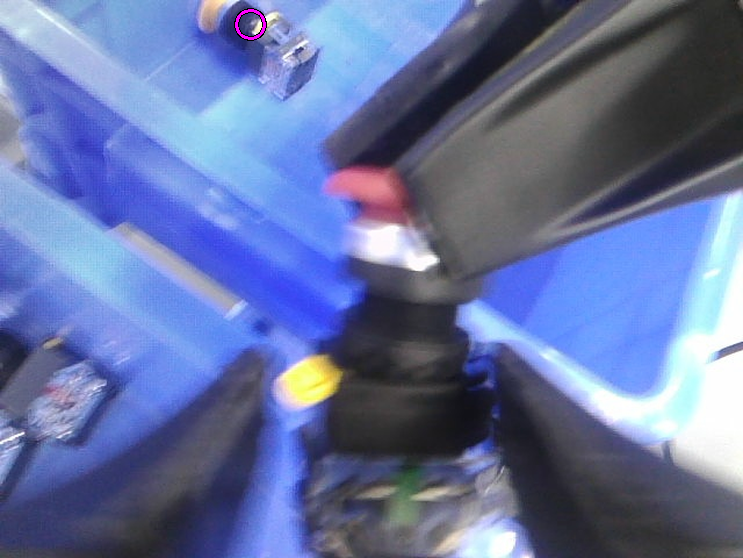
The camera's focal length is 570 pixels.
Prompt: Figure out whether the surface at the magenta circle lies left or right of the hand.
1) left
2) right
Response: 1) left

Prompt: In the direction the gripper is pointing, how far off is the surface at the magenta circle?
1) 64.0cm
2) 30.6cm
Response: 2) 30.6cm

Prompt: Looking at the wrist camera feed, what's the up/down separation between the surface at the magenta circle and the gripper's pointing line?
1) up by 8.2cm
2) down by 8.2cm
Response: 1) up by 8.2cm

